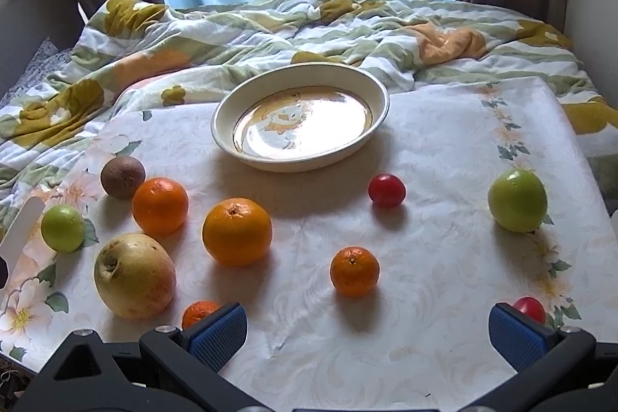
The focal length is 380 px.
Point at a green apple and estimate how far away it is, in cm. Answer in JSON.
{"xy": [62, 227], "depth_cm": 29.5}
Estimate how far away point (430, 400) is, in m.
0.232
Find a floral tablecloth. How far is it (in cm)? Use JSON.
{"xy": [410, 340], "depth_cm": 26.2}
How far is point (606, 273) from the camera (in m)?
0.275
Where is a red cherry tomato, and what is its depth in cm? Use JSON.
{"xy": [387, 190], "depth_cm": 33.0}
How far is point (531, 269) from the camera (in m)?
0.294
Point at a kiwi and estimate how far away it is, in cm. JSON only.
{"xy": [122, 176], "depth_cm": 34.1}
